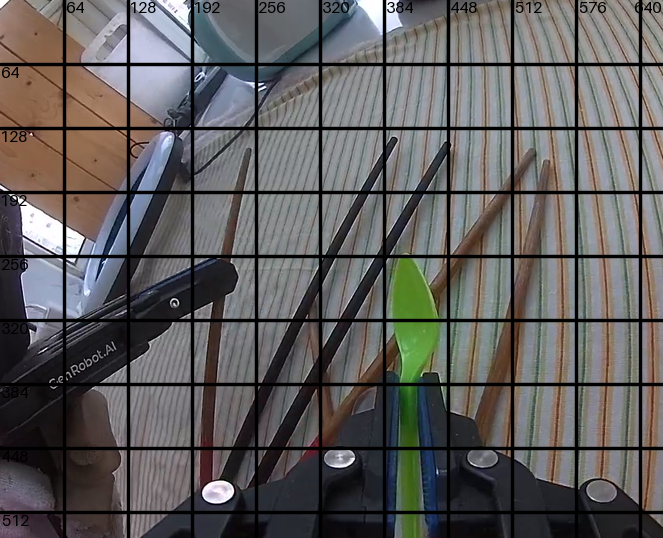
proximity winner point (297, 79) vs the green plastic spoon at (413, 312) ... the green plastic spoon at (413, 312)
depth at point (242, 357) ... 239 mm
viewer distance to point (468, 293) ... 164 mm
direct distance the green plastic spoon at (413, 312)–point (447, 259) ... 57 mm
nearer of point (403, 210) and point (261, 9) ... point (403, 210)
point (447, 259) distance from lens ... 178 mm
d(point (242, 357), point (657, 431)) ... 225 mm
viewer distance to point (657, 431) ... 92 mm
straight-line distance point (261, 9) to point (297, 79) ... 98 mm
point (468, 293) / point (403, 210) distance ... 61 mm
